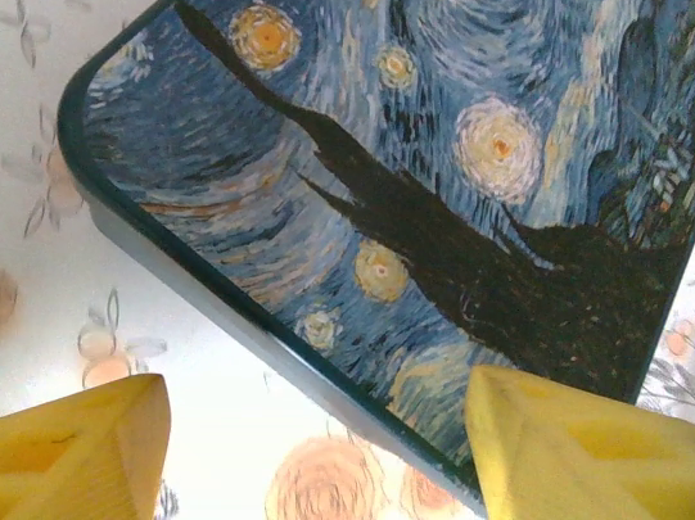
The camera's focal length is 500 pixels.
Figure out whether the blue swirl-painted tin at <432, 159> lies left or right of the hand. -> Measured against the claw, the blue swirl-painted tin at <432, 159> lies right.
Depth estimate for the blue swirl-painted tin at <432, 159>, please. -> From the look of it, the blue swirl-painted tin at <432, 159> is 11.1 centimetres from the camera.
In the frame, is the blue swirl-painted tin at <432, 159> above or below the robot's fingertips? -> In the frame, the blue swirl-painted tin at <432, 159> is above the robot's fingertips.
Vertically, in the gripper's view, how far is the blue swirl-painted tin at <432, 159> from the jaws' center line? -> In gripper coordinates, the vertical delta from the gripper's pointing axis to the blue swirl-painted tin at <432, 159> is 3.4 centimetres up.
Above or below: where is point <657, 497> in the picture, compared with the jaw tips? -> Point <657, 497> appears below the jaw tips in the picture.
